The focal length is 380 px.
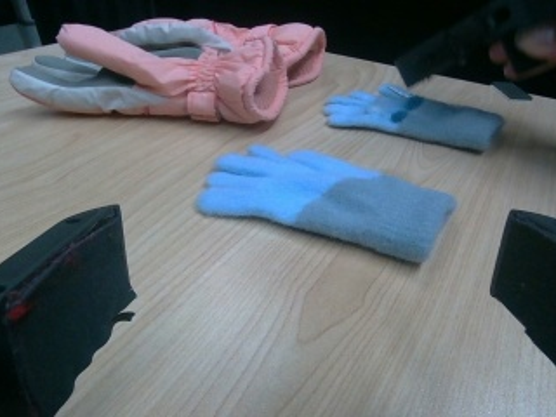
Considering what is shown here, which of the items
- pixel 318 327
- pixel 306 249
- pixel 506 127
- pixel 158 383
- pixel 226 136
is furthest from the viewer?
pixel 506 127

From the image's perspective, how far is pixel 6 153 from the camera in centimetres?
25.0

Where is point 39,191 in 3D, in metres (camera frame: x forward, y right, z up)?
(0.216, -0.140, 0.010)

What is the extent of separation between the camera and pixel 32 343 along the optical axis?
61 millimetres

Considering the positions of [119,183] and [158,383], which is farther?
[119,183]

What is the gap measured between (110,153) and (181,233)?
0.335 feet

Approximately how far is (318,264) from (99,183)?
0.464ft

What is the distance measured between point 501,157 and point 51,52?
0.478 meters

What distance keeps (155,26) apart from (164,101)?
116 millimetres

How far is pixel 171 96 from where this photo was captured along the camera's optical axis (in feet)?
0.896

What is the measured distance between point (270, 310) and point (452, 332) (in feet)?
0.241

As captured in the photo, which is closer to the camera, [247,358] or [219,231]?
[247,358]

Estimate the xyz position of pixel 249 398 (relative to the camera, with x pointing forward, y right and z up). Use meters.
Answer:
(0.126, -0.010, -0.064)

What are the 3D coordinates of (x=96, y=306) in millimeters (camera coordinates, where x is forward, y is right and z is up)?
(79, -39, -21)

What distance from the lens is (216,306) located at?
0.512 feet

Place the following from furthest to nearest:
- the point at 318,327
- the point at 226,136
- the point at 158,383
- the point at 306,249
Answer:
the point at 226,136, the point at 306,249, the point at 318,327, the point at 158,383

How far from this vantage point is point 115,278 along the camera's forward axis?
0.087 m

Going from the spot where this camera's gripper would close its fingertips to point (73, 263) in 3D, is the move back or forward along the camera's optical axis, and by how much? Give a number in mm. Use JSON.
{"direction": "back", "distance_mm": 41}

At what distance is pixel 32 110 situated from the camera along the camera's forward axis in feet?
1.011

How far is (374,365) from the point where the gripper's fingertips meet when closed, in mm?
62

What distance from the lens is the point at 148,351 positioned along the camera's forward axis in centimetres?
13.9

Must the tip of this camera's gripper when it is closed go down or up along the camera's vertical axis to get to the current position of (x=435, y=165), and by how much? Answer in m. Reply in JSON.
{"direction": "up", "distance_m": 0.035}

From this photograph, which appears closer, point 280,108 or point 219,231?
point 219,231

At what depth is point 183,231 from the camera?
19.2 cm

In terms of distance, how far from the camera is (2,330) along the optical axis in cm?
5.7

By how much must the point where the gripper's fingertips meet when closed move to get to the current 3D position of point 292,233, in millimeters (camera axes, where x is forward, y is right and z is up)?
(82, -2, -6)

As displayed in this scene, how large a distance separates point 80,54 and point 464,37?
264 mm
